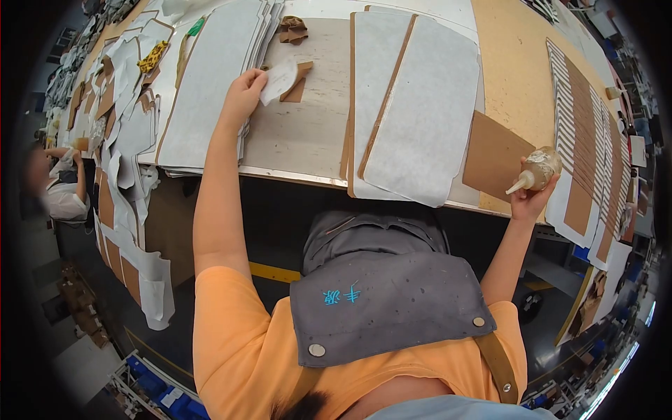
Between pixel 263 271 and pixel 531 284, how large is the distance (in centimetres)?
194.0

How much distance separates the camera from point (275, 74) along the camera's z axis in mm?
295

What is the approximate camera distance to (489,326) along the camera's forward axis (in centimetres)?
16.9

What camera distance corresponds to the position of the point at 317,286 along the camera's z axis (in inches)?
8.61

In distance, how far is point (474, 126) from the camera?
1.167 feet

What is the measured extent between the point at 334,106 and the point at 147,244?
0.690 metres

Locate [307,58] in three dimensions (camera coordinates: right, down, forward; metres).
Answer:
(-0.069, -0.292, 0.361)

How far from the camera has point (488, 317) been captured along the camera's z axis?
182 millimetres

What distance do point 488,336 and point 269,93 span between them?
448 mm

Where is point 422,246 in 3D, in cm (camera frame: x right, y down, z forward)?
(15.5, 8.3, 38.9)

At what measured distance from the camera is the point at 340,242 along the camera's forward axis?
0.391 meters

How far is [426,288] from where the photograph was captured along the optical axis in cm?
22.8

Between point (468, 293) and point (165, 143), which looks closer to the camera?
point (468, 293)

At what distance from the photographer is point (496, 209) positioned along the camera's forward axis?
1.214 ft

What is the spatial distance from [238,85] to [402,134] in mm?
291

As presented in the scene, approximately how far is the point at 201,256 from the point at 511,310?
0.476m

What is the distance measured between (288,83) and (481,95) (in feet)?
1.277

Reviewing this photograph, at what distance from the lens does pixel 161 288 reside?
51.0 centimetres

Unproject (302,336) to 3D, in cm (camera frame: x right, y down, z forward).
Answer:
(-3.5, 12.1, 16.6)
